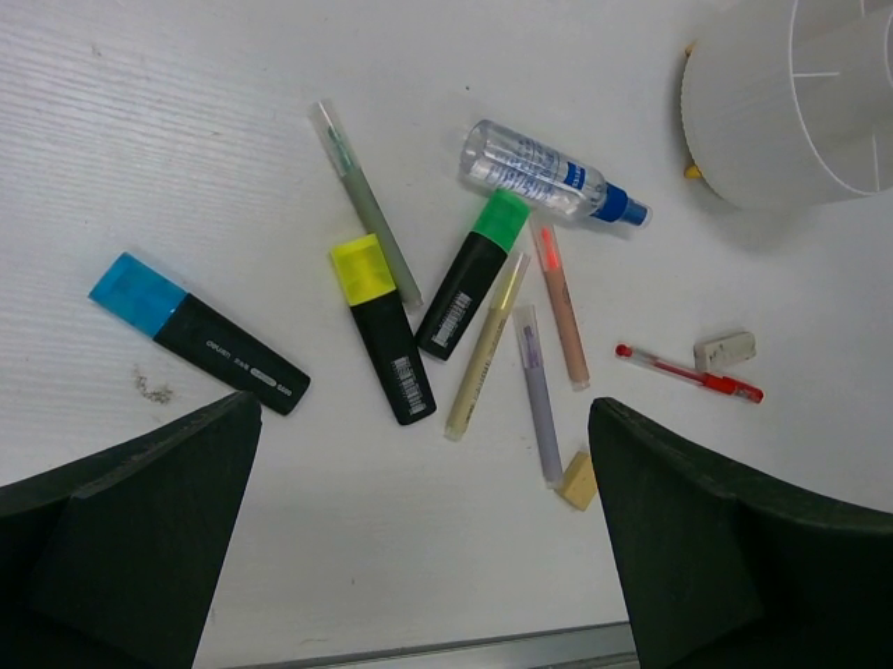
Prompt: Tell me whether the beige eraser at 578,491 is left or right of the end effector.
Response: Looks like right.

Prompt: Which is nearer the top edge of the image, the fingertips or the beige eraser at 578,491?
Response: The fingertips are closer to the top edge than the beige eraser at 578,491.

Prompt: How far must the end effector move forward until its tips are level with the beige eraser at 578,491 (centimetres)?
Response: Looks like 6.8 centimetres.

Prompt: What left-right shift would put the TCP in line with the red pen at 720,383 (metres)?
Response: Something like 0.214 metres right.

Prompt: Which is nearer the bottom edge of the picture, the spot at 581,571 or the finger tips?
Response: The spot at 581,571 is nearer the bottom of the picture than the finger tips.

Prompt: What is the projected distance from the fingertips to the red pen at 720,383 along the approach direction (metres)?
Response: 0.153 metres from the fingertips.

